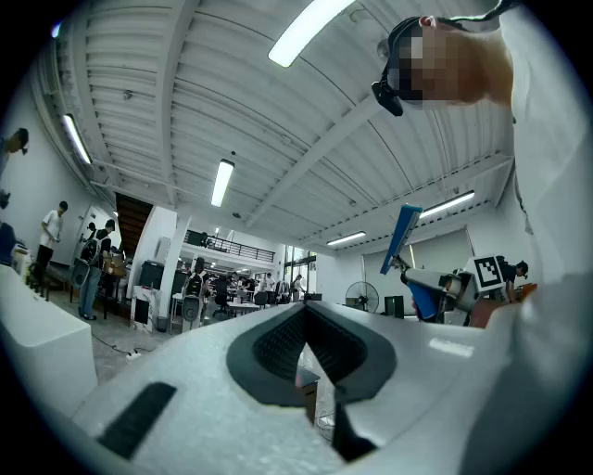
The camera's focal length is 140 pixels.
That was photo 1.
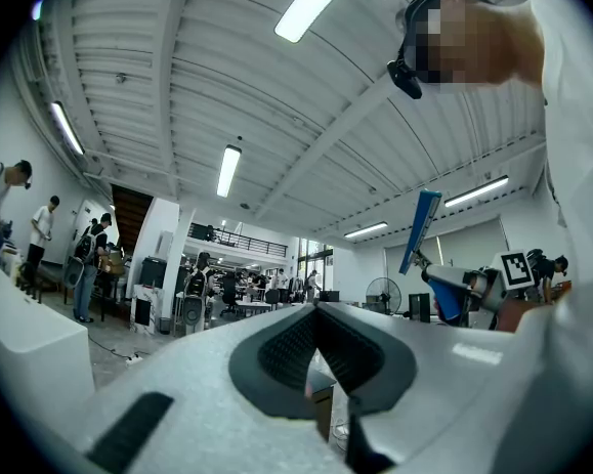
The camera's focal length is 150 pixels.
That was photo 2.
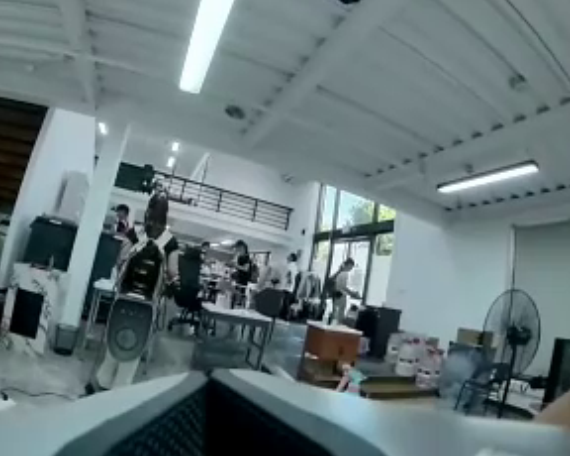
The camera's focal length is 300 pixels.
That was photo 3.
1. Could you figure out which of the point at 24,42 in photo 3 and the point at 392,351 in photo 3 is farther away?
The point at 392,351 in photo 3
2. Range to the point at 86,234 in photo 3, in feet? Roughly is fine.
9 feet
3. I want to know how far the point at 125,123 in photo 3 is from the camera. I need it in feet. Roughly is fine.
10 feet
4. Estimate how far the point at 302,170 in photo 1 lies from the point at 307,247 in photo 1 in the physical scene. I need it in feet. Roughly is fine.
11 feet
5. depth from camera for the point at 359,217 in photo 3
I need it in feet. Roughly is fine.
17 feet
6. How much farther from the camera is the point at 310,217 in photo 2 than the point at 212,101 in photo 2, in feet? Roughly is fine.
8 feet
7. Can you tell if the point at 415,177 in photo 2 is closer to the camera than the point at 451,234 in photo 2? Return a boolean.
True
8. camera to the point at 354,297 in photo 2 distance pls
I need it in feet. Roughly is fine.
16 feet
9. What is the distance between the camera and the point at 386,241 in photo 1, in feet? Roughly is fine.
14 feet
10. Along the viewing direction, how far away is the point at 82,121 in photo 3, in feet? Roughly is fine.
12 feet
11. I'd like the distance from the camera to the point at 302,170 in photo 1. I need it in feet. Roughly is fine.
6 feet
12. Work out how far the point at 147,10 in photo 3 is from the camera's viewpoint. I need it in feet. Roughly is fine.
6 feet
